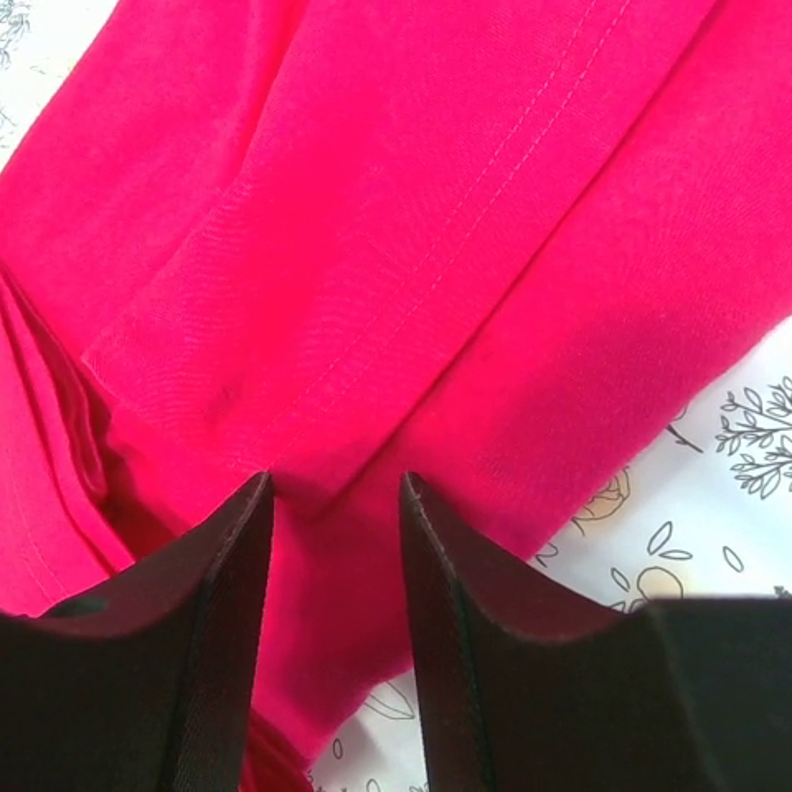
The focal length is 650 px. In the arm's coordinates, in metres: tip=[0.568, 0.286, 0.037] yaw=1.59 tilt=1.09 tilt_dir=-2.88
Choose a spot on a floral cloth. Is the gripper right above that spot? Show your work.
Floral cloth: pixel (744, 502)
Going straight down, the gripper lands at: (338, 487)
Gap right in the image ≈ 0.083 m
Gap up in the image ≈ -0.004 m
Image right, in the arm's axes = (cos(yaw), sin(yaw)) = (cos(1.59), sin(1.59)) = (-0.019, 1.000)
Image up, in the arm's axes = (-sin(yaw), cos(yaw)) = (-1.000, -0.019)
Move = gap right × image right + gap up × image up = 0.083 × (-0.019, 1.000) + (-0.004) × (-1.000, -0.019) = (0.002, 0.083) m
Goal = tip + move = (0.568, 0.286) + (0.002, 0.083) = (0.570, 0.369) m
Distance to move = √(0.002² + 0.083²) = 0.083 m
Lined up (within 0.02 m)? 0.083 ≥ 0.02, so no
